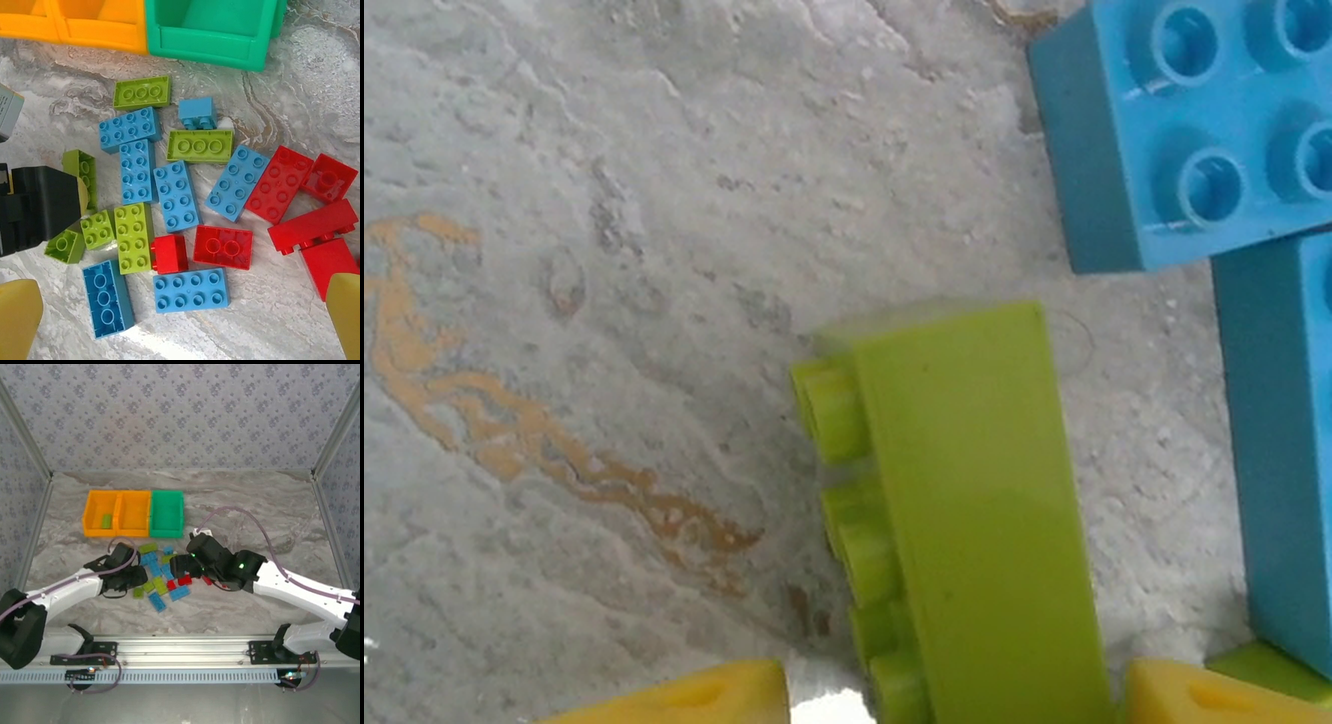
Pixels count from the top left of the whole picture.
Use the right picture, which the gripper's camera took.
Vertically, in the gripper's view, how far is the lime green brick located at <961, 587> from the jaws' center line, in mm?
22 mm up
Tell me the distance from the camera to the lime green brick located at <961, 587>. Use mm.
78 mm
